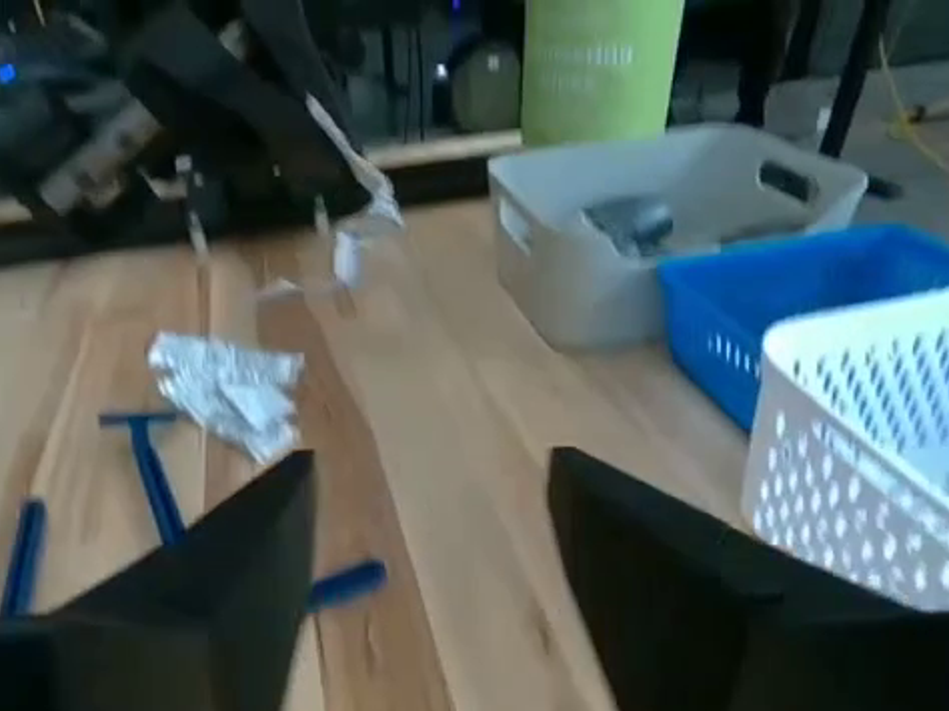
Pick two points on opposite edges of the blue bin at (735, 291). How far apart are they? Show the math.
Actual size ≈ 15.0 cm
Opposite edges: (679, 363), (898, 227)
Apparent size = √((898 − 679)² + (363 − 227)²) = 258 px
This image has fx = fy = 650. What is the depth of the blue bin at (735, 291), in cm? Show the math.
Distance from the camera = focal length × actual size ÷ apparent size = 650 × 15.0 ÷ 258 = 37.8 cm
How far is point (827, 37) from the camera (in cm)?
290.0
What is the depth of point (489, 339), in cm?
40.9
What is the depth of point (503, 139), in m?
0.710
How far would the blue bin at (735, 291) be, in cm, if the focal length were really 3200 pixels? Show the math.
Distance from the camera = focal length × actual size ÷ apparent size = 3200 × 15.0 ÷ 258 = 186.0 cm
